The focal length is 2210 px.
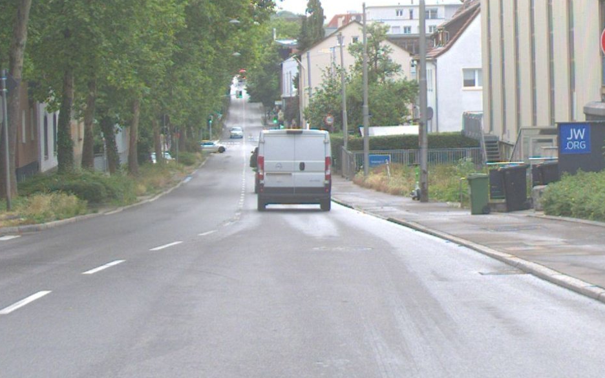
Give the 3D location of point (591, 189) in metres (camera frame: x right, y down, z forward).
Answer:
(5.37, 0.01, 41.20)

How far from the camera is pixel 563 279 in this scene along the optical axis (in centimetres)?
2330

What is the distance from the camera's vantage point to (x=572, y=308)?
19395 mm

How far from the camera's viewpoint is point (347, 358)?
14.8m

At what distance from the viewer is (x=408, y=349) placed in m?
15.5

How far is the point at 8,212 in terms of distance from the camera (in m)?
40.7

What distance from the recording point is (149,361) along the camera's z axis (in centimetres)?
1456

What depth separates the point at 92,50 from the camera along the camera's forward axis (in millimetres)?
59907

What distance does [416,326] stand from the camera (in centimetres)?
1743

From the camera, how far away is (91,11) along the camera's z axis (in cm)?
5970

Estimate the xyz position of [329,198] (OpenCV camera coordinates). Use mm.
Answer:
(754, 243, 60824)
